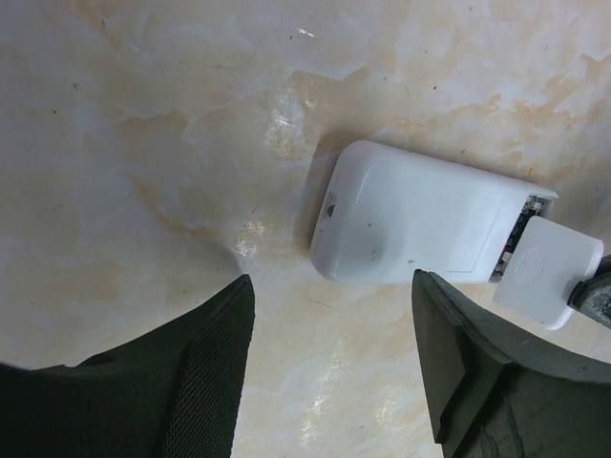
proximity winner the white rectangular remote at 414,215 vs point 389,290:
white rectangular remote at 414,215
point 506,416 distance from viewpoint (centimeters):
6.9
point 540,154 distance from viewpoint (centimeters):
20.3
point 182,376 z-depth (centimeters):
7.8
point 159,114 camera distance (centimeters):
12.1
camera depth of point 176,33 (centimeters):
11.4
